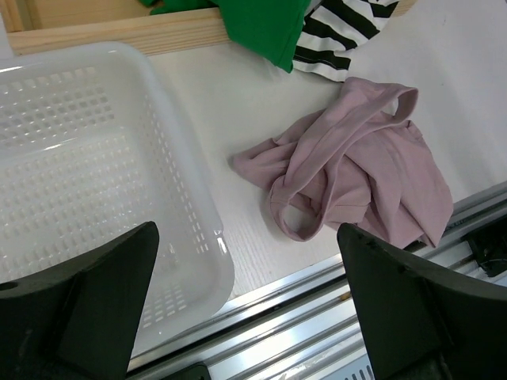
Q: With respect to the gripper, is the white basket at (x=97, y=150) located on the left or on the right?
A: Left, I think.
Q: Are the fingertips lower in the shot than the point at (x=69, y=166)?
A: Yes.
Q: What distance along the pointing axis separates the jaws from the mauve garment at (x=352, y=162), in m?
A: Estimated 0.189 meters.
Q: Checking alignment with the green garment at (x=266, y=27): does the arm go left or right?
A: Right, I think.
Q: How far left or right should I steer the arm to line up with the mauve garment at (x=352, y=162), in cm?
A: 12.0 centimeters to the right, roughly.
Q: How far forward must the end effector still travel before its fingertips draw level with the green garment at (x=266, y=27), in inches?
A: 12.0 inches in the pointing direction.
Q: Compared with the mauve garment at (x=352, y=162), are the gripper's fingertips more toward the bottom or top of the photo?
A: The gripper's fingertips are closer to the bottom edge than the mauve garment at (x=352, y=162).
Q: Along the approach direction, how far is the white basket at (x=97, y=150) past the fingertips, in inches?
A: About 7.3 inches, forward only.
